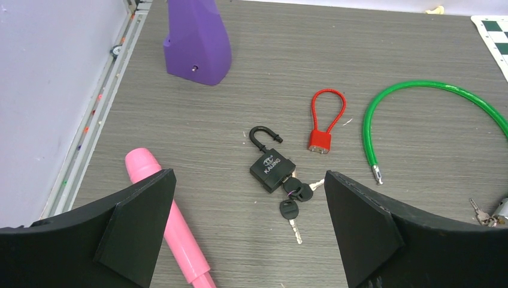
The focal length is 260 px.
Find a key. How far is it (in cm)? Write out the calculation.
Pixel: (288, 207)
Edges: (286, 200), (300, 243)
Apparent size = √((300 − 286)² + (243 − 200)²) = 45 px
True size ≈ 6.4 cm
Depth = focal length × true size / apparent size = 260 × 6.4 / 45 = 37.0 cm
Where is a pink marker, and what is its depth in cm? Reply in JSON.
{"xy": [142, 164], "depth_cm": 36.9}
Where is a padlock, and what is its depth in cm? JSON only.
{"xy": [272, 168], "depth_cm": 38.8}
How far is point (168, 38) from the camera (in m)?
0.446
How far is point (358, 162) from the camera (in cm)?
42.7
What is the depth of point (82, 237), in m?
0.069
